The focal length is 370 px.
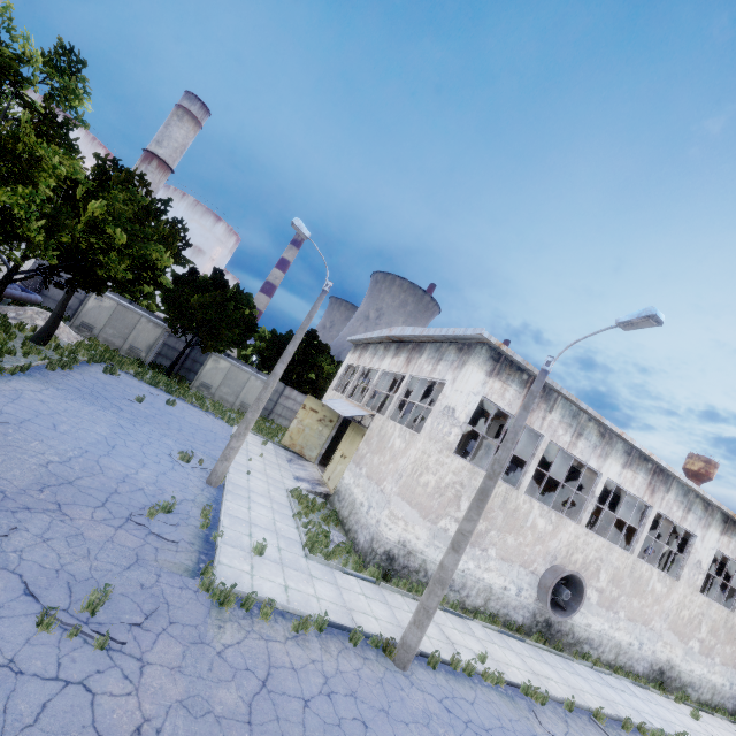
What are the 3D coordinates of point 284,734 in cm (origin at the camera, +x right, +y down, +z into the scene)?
(-134, 589, 592)

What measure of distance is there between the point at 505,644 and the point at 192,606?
12.5 metres

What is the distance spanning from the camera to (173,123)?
228ft

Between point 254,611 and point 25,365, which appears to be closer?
point 254,611

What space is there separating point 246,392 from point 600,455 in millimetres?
24752

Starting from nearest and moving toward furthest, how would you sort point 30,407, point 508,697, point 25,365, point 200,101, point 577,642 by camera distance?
point 508,697 < point 30,407 < point 25,365 < point 577,642 < point 200,101

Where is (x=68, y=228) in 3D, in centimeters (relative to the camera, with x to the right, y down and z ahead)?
(-990, -462, 1216)

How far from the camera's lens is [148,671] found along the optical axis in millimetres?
5727

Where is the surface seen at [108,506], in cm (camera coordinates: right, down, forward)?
(-645, 345, 916)

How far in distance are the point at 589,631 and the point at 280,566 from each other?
1625 cm

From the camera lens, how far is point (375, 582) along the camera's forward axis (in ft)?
42.9

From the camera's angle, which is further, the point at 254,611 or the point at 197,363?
the point at 197,363

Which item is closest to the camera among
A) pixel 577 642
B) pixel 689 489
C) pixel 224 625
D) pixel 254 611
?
pixel 224 625

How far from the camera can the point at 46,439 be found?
1059 centimetres

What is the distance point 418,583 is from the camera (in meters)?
14.4

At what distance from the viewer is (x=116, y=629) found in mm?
6066

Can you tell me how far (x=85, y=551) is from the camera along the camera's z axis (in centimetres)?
736

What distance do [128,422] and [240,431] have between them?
211 inches

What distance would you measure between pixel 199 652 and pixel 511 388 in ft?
43.2

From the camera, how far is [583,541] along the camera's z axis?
56.0 feet

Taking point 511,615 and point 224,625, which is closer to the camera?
point 224,625

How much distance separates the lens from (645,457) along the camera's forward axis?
1806 centimetres

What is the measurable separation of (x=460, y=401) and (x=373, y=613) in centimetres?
779
